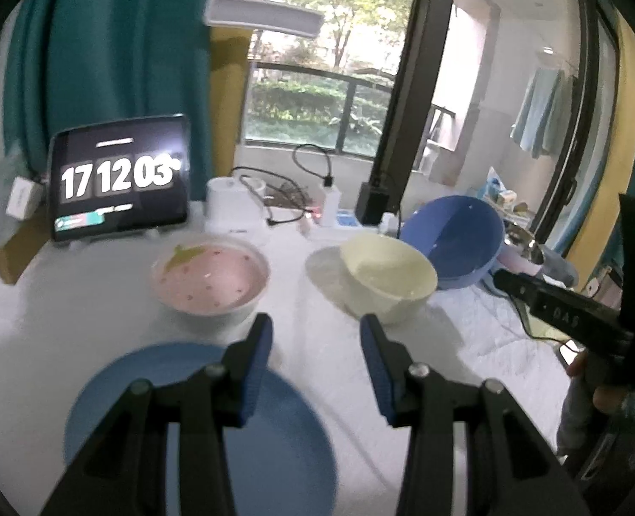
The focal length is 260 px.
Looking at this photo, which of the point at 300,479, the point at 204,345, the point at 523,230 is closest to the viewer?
the point at 300,479

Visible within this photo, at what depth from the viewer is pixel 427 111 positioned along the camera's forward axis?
470 millimetres

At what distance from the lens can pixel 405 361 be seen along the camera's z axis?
86 mm

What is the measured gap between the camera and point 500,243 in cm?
28.4

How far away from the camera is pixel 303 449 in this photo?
0.154m

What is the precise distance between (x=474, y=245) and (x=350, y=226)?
0.684 feet

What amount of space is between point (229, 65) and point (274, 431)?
438 millimetres

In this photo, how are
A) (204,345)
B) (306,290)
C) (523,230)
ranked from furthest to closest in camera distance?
1. (523,230)
2. (306,290)
3. (204,345)

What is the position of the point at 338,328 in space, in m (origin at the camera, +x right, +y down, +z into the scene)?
(0.024, 0.078, 0.283)

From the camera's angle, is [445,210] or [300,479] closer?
[300,479]

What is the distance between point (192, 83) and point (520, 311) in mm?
645

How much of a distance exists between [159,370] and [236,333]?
91 millimetres

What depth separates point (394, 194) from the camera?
0.585 meters

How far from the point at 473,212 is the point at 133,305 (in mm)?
493

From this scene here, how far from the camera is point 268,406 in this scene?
6.95 inches

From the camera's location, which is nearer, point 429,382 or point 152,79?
point 429,382

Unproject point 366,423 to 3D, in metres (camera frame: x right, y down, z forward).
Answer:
(0.044, 0.147, 0.194)

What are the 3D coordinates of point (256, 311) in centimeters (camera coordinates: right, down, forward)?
(-6.8, 6.0, 27.8)

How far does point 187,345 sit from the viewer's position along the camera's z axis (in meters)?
0.188

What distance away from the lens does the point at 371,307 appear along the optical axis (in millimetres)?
263

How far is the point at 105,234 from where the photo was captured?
0.289 meters

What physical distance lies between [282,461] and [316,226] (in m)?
0.329

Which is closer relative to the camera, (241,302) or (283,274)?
(241,302)
